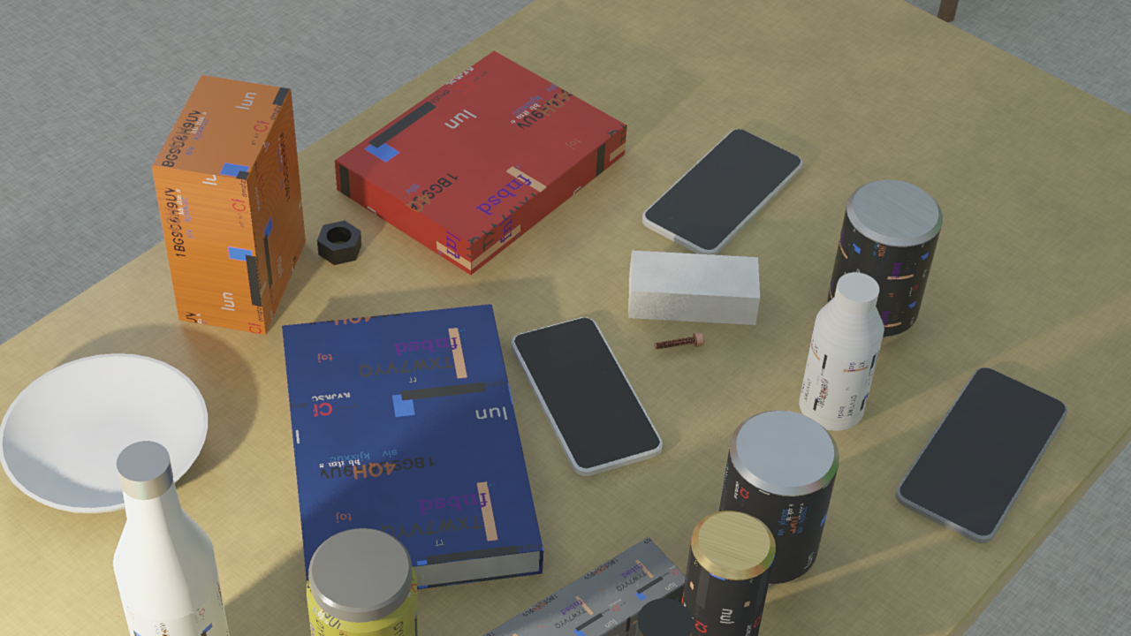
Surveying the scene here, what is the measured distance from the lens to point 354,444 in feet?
4.202

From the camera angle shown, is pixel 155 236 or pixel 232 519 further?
pixel 155 236

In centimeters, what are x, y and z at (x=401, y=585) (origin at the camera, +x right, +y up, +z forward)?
(-10.1, -16.5, 108.9)

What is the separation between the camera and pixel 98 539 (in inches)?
49.19

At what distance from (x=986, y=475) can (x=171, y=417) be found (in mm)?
607

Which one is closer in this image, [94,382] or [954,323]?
[94,382]

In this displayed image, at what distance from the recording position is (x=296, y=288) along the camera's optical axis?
4.681ft

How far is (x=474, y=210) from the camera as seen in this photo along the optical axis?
4.746ft

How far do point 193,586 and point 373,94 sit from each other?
5.687ft

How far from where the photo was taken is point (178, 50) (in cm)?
277.3

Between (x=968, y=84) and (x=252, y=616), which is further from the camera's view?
(x=968, y=84)

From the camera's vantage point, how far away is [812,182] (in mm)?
1539

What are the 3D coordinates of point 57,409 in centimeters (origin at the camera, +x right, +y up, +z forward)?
(-37.8, -6.8, 131.4)

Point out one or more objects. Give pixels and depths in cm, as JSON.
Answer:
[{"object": "phone", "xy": [722, 193], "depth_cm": 151.3}, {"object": "bottle", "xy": [843, 354], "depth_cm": 128.4}]

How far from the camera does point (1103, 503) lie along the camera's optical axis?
2219 millimetres

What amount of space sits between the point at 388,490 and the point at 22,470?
0.867ft

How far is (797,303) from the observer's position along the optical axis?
56.55 inches

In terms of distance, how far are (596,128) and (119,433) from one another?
1.591 feet
